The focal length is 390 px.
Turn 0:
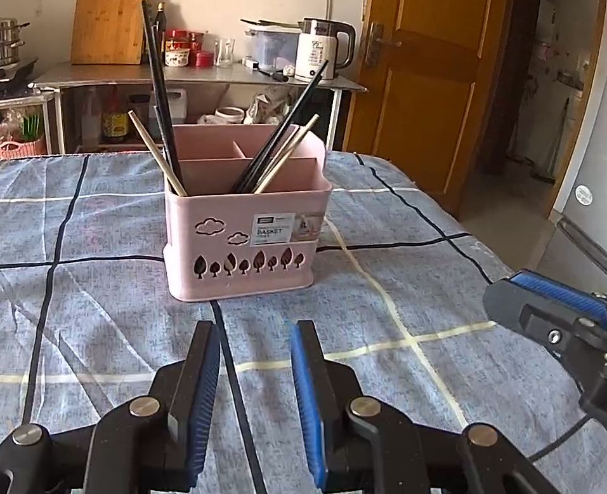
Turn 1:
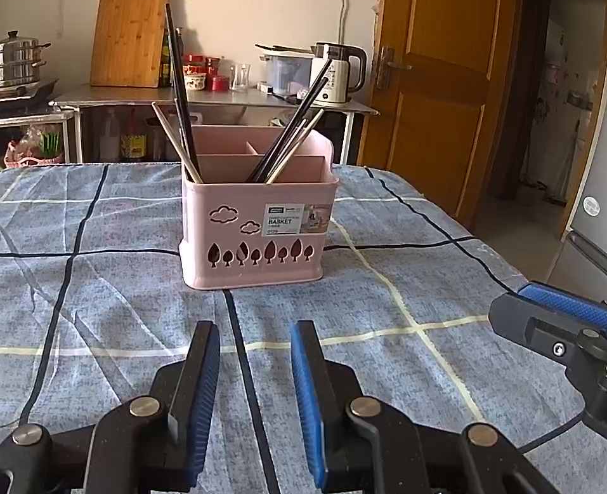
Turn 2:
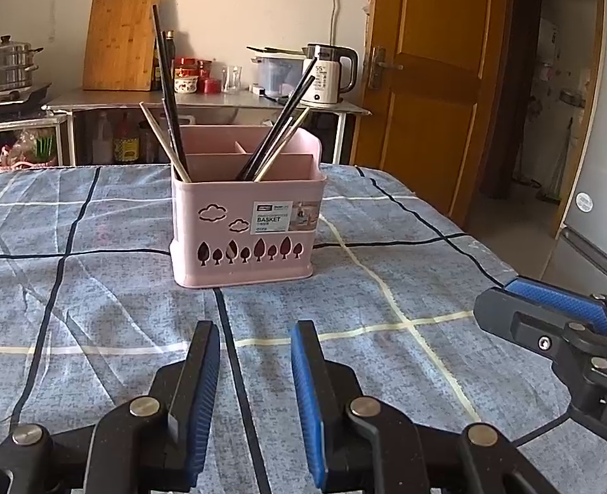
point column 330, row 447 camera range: 0.07 m
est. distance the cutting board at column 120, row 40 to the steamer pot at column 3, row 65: 0.52 m
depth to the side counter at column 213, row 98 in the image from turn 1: 1.34 m
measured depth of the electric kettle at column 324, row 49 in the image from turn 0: 1.25 m
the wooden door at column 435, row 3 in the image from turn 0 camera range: 1.36 m
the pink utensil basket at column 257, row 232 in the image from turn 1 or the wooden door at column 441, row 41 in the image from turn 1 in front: the pink utensil basket
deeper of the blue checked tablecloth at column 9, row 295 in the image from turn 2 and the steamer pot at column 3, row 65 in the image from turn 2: the steamer pot
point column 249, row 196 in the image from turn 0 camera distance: 0.32 m
